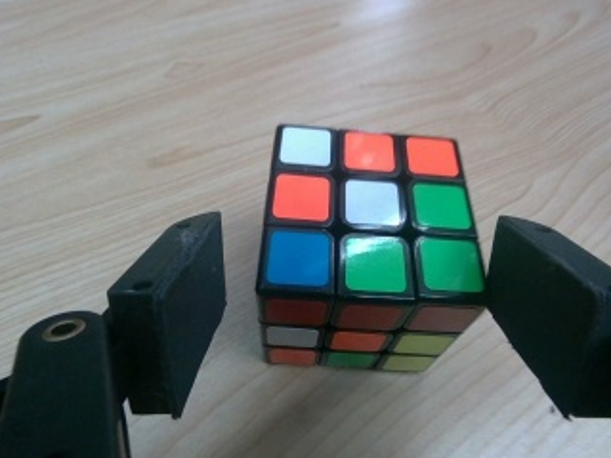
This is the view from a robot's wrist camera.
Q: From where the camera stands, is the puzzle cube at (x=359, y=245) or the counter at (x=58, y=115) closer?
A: puzzle cube
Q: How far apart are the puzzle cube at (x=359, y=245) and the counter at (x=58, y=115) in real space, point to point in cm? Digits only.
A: 17.4
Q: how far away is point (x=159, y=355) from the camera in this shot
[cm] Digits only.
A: 7.0
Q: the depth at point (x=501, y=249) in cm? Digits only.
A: 9.0
